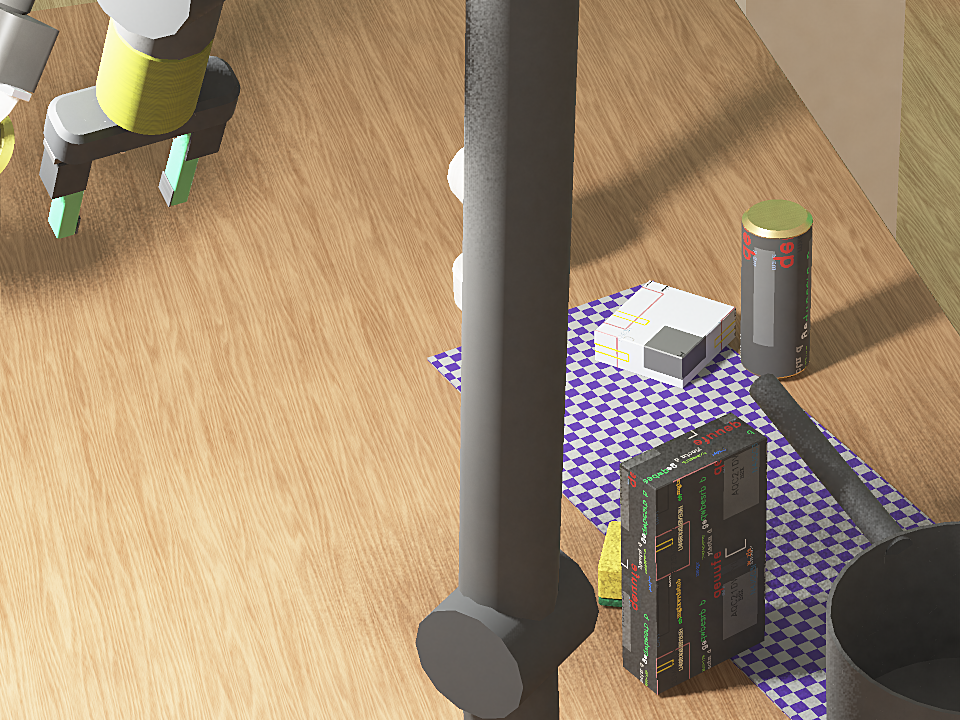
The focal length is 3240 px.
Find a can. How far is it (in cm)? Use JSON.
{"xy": [776, 288], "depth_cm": 242.6}
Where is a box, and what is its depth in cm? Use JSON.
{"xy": [665, 334], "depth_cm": 248.3}
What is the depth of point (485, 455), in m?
1.889
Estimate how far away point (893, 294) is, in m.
2.575
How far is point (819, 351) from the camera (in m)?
2.512
